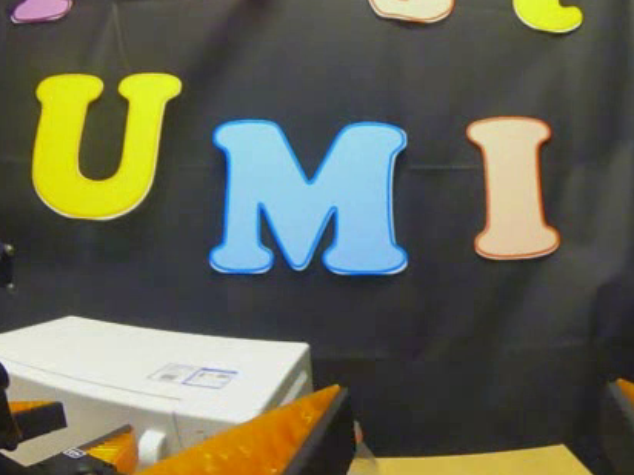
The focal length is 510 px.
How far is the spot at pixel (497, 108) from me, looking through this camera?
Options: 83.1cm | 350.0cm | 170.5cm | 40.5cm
83.1cm
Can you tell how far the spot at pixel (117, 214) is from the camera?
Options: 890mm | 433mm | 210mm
890mm
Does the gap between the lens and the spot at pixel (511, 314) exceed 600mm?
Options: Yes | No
Yes
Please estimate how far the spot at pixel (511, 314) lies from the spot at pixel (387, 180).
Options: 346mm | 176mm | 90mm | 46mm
346mm
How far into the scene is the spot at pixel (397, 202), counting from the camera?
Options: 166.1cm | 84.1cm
84.1cm
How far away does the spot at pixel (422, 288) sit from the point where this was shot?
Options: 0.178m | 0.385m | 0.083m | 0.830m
0.830m
